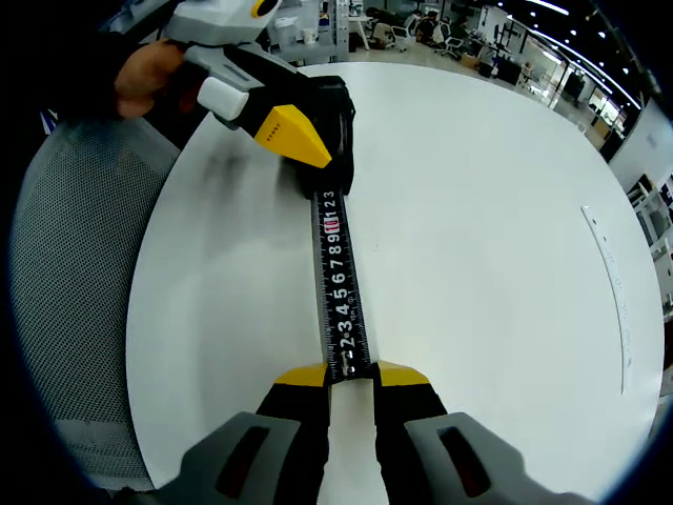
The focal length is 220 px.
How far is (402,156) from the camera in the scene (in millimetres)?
202

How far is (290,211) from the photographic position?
0.17 metres

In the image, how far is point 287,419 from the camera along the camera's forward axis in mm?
61

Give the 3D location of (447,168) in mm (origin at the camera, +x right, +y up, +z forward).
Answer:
(103, 90, 195)

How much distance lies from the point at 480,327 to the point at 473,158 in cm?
18.7

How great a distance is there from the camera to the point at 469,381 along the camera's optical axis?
0.381 ft

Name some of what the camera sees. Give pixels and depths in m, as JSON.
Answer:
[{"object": "blade", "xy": [334, 282], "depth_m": 0.135}]

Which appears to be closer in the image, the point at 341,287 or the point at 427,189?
the point at 341,287

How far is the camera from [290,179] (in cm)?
19.0

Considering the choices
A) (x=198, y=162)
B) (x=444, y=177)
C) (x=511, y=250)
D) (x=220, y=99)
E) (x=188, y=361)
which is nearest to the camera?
(x=220, y=99)

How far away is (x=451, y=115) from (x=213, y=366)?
398 mm

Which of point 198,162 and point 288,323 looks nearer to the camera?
point 288,323

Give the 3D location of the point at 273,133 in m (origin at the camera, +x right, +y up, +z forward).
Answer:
(-0.043, 0.076, 0.116)

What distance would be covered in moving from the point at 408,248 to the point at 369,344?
0.07 m

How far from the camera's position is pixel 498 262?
15.2 centimetres

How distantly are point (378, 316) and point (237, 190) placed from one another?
16.7 centimetres

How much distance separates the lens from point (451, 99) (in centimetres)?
27.8

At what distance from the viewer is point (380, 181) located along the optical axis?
18.7 centimetres
